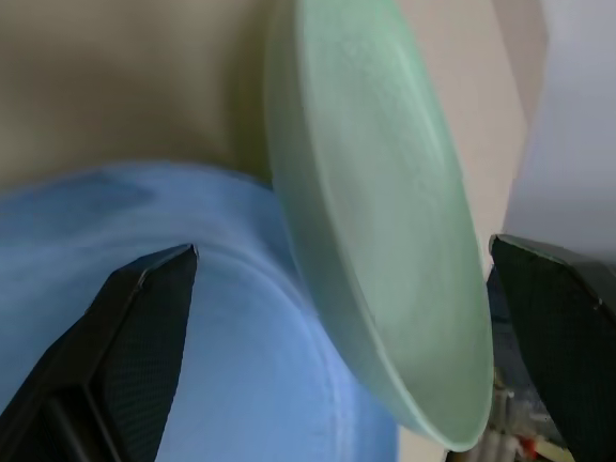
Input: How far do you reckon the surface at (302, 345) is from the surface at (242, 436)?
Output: 0.042 m
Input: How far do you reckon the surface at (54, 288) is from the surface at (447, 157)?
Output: 0.208 m
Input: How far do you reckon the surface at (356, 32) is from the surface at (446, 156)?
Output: 0.090 m
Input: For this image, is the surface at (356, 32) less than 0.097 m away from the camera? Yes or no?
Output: No
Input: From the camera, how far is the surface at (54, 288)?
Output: 0.100 m
